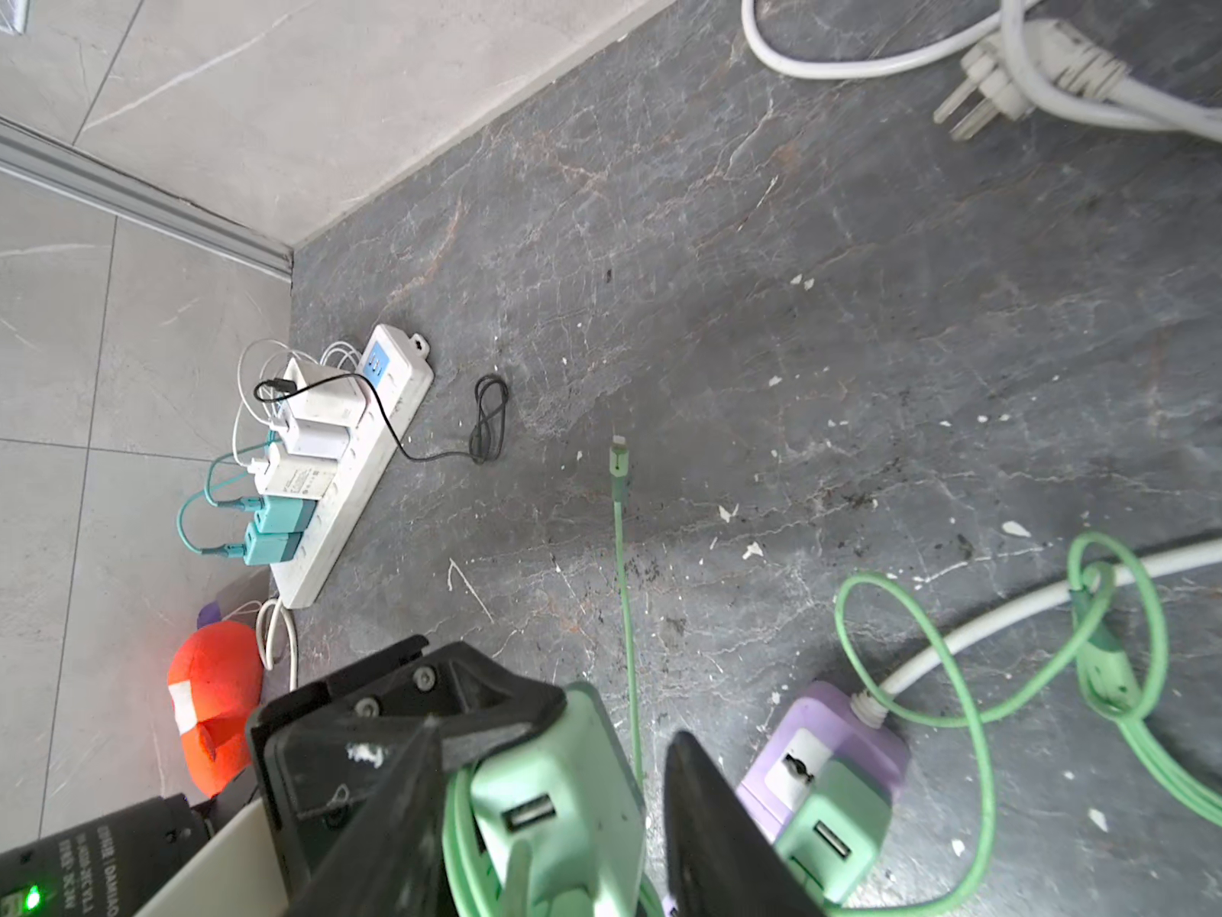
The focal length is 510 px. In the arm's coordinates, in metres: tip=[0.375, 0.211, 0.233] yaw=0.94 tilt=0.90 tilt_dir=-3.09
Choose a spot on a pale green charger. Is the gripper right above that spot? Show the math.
Pale green charger: at (550, 778)
Where the gripper would land: (815, 628)
Error right in the picture ~ -0.011 m
Error up in the picture ~ -0.010 m
Picture right, in the arm's axes = (cos(yaw), sin(yaw)) = (cos(0.94), sin(0.94)) = (0.590, 0.808)
Picture up, in the arm's axes = (-sin(yaw), cos(yaw)) = (-0.808, 0.590)
Move = error right * picture right + error up * picture up = -0.011 * (0.590, 0.808) + (-0.010) * (-0.808, 0.590) = (0.002, -0.015) m
Target = tip + move = (0.375, 0.211) + (0.002, -0.015) = (0.377, 0.196) m
Length of the move = sqrt(0.002**2 + (-0.015)**2) = 0.015 m
Lined up (within 0.02 m)? 0.015 < 0.02, so yes
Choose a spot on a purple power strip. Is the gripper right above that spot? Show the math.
Purple power strip: at (821, 738)
Where the gripper would land: (815, 628)
Error right in the picture ~ 0.005 m
Error up in the picture ~ -0.042 m
Picture right, in the arm's axes = (cos(yaw), sin(yaw)) = (cos(0.94), sin(0.94)) = (0.590, 0.808)
Picture up, in the arm's axes = (-sin(yaw), cos(yaw)) = (-0.808, 0.590)
Move = error right * picture right + error up * picture up = 0.005 * (0.590, 0.808) + (-0.042) * (-0.808, 0.590) = (0.037, -0.021) m
Target = tip + move = (0.375, 0.211) + (0.037, -0.021) = (0.412, 0.190) m
Length of the move = sqrt(0.037**2 + (-0.021)**2) = 0.043 m
Lined up (within 0.02 m)? 0.043 >= 0.02, so no
